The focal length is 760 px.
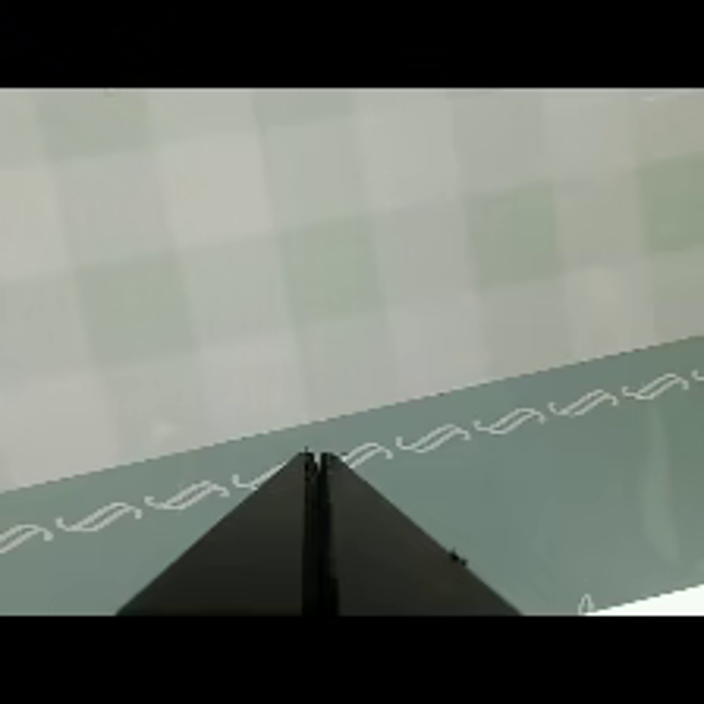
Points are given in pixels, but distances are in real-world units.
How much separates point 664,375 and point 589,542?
82mm

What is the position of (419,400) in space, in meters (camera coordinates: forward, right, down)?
(0.318, 0.038, 0.015)

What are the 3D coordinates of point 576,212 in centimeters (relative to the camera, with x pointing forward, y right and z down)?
(32.0, 10.5, -6.4)

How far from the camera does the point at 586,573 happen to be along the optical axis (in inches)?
13.50

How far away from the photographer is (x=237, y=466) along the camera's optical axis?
306 mm

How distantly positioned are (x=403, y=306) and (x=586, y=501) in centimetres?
12.4

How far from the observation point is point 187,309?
29.4 cm

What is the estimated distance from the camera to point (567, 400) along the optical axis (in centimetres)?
33.1

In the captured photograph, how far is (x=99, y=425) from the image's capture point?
0.29 meters

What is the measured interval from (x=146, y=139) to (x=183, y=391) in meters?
0.10

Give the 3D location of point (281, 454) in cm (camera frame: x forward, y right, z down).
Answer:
(30.9, -1.9, 3.7)

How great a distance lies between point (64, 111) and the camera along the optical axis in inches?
10.86

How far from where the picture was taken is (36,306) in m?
0.28

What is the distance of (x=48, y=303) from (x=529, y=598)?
0.789 feet

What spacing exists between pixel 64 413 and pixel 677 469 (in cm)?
26.9

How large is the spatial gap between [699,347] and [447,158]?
14.5 centimetres

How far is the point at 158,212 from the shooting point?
0.29m

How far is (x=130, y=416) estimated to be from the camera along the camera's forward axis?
295 millimetres
